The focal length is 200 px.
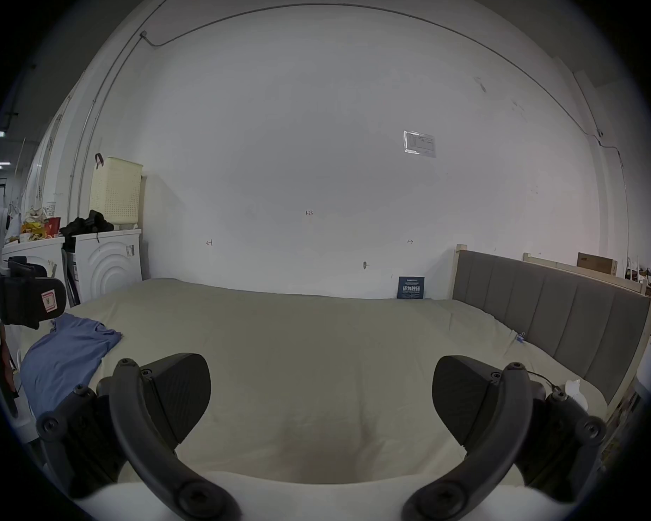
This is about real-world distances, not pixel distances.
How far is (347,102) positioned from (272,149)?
0.573 metres

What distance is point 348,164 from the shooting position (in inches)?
42.38

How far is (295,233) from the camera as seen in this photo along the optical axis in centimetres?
113.1

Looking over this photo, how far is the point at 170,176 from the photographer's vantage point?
3.555ft

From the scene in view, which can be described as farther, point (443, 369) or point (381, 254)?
point (381, 254)

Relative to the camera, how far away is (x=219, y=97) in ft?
3.262

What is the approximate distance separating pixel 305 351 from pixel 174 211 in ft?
4.249

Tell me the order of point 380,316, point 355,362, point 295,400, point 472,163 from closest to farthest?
1. point 295,400
2. point 355,362
3. point 380,316
4. point 472,163

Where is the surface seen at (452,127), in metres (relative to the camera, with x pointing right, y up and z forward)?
(0.896, 0.933, 1.014)

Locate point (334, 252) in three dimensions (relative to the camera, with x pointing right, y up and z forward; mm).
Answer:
(50, 43, 1143)

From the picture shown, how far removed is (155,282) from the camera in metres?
0.999

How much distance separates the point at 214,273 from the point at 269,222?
49.3 cm

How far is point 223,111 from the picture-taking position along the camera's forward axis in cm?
101.7

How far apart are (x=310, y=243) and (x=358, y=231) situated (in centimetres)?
28.2

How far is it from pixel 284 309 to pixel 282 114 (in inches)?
45.59

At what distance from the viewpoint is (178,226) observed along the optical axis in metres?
1.131

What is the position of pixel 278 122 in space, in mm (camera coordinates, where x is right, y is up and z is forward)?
(-289, 857, 1038)

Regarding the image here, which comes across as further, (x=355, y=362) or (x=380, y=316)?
(x=380, y=316)

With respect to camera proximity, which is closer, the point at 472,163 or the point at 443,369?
the point at 443,369

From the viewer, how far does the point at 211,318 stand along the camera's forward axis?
2.263ft

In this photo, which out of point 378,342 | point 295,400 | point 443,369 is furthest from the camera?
point 378,342

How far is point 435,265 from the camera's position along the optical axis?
1145mm

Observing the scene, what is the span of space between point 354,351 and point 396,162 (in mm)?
1058
